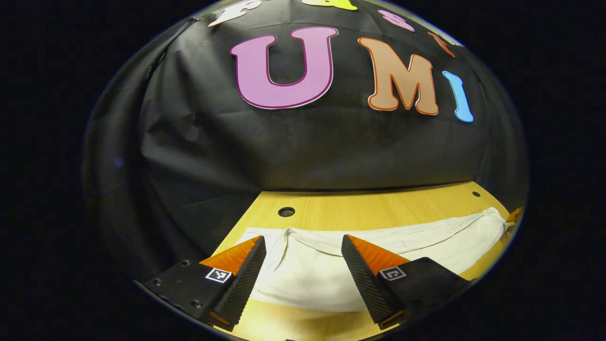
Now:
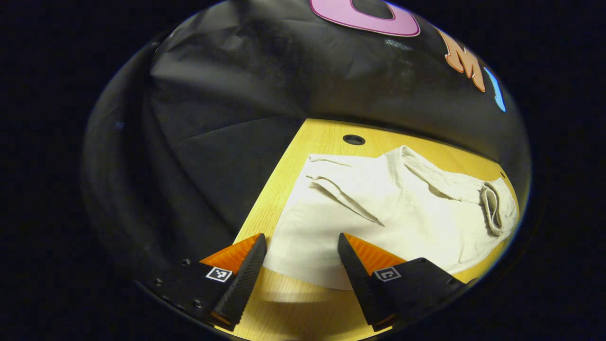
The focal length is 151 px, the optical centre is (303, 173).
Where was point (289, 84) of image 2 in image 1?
[240, 167]
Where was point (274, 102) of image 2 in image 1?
[233, 181]
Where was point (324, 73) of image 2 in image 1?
[262, 156]
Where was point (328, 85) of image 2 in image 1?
[267, 165]
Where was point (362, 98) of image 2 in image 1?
[297, 171]
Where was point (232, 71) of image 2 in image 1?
[199, 159]
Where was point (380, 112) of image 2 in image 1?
[316, 179]
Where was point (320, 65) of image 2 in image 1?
[257, 150]
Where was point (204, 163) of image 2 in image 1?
[192, 223]
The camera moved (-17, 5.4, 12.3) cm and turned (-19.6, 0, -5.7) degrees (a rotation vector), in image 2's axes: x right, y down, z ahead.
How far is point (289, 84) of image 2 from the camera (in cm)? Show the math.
Match in image 1: (240, 167)
Lens distortion: too large to triangulate
Estimated depth ≈ 33.0 cm
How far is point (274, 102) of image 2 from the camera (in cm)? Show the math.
Match in image 1: (233, 181)
Lens distortion: too large to triangulate
Estimated depth ≈ 35.9 cm
